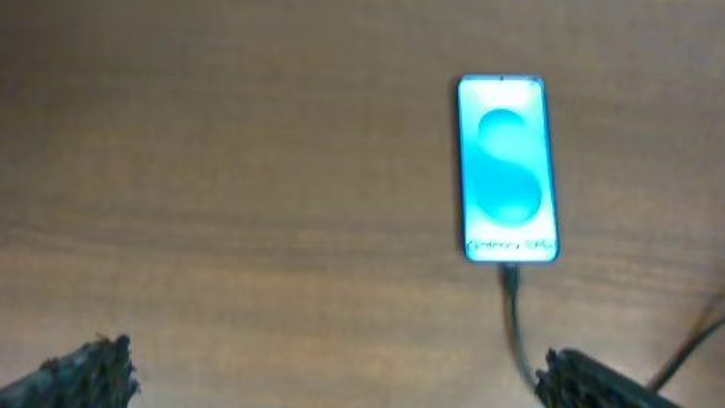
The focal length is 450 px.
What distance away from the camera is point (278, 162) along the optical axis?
37.4cm

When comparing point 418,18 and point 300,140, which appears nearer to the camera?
point 300,140

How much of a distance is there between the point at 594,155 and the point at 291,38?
28.3 cm

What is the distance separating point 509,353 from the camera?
350 millimetres

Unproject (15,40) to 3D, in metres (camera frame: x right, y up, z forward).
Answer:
(-0.308, 0.145, 0.385)

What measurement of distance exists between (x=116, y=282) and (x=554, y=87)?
0.403m

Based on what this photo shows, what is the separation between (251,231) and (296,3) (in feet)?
0.698

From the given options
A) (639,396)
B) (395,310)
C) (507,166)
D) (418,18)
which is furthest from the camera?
(418,18)

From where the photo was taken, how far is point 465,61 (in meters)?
0.404

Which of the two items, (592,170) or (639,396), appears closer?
(639,396)

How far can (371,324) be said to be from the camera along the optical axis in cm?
34.9

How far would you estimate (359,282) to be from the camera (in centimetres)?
35.6

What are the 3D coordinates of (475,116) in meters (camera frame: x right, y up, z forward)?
(0.095, 0.073, 0.384)

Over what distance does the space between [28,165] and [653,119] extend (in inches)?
21.13

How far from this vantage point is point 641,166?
1.284 ft

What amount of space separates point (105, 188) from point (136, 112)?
0.070 metres

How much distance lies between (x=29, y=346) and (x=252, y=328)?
171mm

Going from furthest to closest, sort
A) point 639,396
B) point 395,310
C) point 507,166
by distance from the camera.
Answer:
1. point 507,166
2. point 395,310
3. point 639,396

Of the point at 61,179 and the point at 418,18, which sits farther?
the point at 418,18

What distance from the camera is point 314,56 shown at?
1.303 feet

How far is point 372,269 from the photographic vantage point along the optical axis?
1.177ft

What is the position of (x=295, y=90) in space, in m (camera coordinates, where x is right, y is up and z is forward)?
(-0.058, 0.098, 0.389)

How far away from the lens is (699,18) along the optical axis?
427 mm
